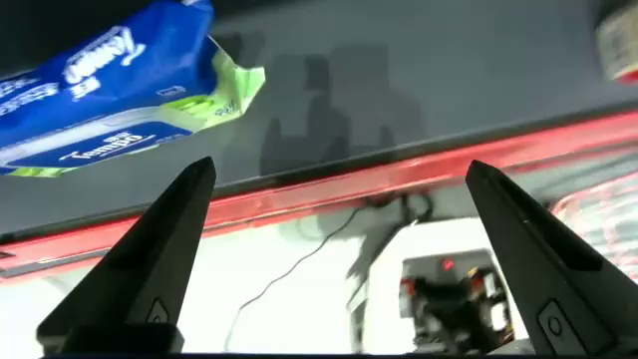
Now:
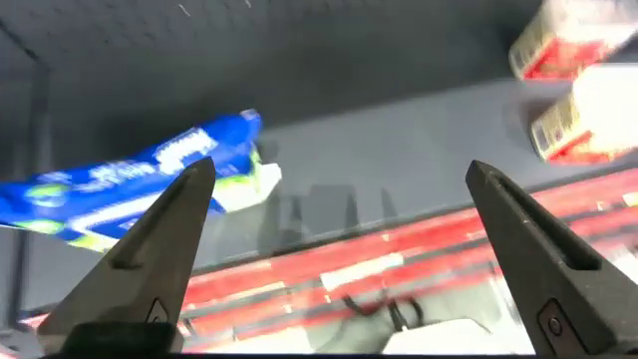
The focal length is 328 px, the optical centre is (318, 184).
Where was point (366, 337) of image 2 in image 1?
[374, 225]
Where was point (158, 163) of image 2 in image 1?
[69, 85]
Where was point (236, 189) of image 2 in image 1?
[200, 110]
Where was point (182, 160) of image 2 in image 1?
[104, 79]
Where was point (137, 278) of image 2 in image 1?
on the gripper
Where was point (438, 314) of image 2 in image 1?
[449, 207]
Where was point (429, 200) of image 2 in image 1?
[460, 120]
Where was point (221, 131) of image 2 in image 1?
[154, 28]
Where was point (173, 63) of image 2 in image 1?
out of view
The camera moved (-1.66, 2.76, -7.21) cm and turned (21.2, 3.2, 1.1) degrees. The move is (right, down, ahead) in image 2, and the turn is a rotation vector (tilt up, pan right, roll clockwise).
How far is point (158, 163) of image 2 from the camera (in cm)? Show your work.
In image 1: (69, 85)
Lens distortion: small
With the camera's turn undone = (69, 85) rotated by (-21.2, -3.2, -1.1) degrees = (49, 213)
Disparity in x = 49 − 158 = -109 px
Pixels from centre = 49 − 318 = -269 px
Depth = (focal length × move right − pixels from centre × move ahead) / disparity = (328 × (-1.66) − (-269) × (-7.21)) / (-109) = (-544.48 − 1939.49) / (-109) = -2483.97 / (-109) = 22.8 cm
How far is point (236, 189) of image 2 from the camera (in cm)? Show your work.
In image 1: (200, 110)
Lens distortion: small
With the camera's turn undone = (200, 110) rotated by (-21.2, -3.2, -1.1) degrees = (180, 235)
Disparity in x = 180 − 236 = -56 px
Pixels from centre = 180 − 318 = -138 px
Depth = (focal length × move right − pixels from centre × move ahead) / disparity = (328 × (-1.66) − (-138) × (-7.21)) / (-56) = (-544.48 − 994.98) / (-56) = -1539.46 / (-56) = 27.5 cm
